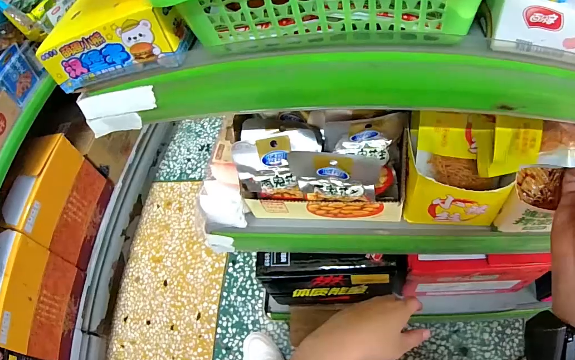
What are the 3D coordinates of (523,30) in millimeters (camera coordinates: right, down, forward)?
(127, -91, 147)

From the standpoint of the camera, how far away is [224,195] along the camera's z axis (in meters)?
0.425

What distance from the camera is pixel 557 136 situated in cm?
23.9

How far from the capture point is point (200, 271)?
3.101 ft

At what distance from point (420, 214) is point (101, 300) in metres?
0.909

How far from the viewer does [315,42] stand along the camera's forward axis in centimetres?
18.9

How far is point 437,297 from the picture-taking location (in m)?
0.623

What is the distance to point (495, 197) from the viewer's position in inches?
12.09

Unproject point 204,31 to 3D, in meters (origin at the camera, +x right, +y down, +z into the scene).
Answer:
(-0.054, -0.089, 0.191)

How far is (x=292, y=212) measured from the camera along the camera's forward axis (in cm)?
42.1

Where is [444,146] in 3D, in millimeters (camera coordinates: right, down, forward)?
(158, -37, 322)

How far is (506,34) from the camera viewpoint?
155 millimetres

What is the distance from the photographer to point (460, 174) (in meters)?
0.336
